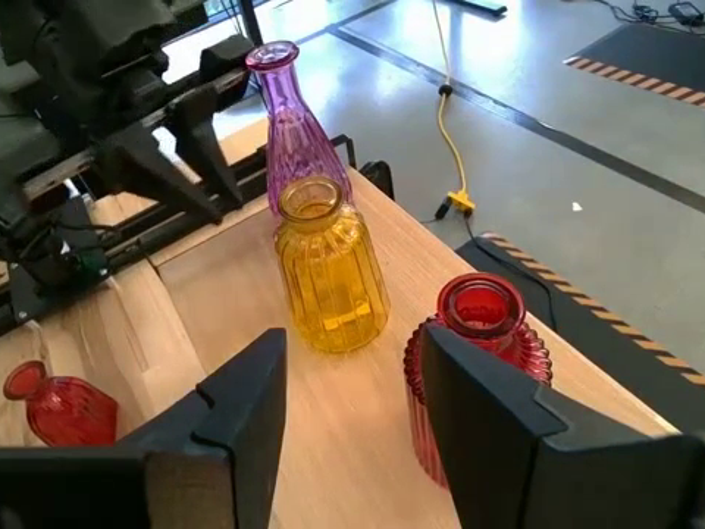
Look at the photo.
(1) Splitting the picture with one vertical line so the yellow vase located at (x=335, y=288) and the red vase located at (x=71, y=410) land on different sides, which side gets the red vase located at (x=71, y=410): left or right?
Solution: left
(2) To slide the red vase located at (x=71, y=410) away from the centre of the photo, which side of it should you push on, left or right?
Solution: right
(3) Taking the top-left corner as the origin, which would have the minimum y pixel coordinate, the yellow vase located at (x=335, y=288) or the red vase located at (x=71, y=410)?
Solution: the yellow vase
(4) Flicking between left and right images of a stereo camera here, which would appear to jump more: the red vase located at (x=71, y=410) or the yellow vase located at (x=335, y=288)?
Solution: the yellow vase
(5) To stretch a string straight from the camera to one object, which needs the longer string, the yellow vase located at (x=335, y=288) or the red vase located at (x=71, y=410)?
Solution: the red vase
